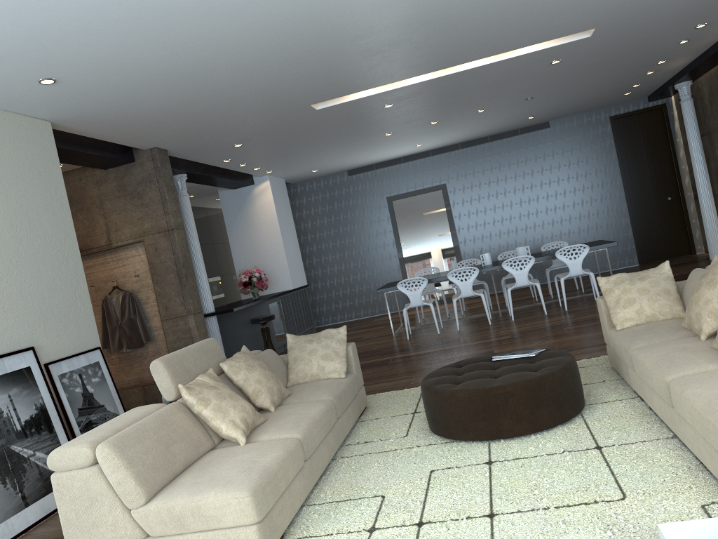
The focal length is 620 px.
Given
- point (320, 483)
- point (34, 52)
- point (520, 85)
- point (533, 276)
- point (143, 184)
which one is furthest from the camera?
point (533, 276)

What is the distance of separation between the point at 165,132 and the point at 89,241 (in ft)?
5.86

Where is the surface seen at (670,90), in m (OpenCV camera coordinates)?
(5.25, -3.02, 10.47)

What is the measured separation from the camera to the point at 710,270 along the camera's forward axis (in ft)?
12.4

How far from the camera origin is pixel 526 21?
18.0ft

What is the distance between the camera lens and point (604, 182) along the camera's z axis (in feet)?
38.0

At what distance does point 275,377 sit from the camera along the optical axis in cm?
440

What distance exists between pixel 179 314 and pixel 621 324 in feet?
16.0

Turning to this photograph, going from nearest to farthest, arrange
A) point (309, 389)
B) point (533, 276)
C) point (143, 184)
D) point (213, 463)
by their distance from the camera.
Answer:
point (213, 463) < point (309, 389) < point (143, 184) < point (533, 276)

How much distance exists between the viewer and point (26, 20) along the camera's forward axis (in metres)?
3.53

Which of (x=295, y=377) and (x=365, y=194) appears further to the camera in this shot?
(x=365, y=194)

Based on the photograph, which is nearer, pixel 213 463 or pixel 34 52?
pixel 213 463

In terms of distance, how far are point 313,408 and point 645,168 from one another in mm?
9755

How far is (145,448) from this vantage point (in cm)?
306

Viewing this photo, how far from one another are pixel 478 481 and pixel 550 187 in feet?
31.0

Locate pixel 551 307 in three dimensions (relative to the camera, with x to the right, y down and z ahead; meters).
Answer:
(2.70, 0.54, 8.71)

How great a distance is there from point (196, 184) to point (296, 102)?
171 inches

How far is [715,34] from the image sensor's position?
753 centimetres

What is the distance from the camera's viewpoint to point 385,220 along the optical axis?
12.4m

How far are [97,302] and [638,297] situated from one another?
19.8 feet

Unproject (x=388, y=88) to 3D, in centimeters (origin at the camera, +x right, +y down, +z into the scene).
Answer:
(33, -200, 687)

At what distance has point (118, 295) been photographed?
7.44 meters
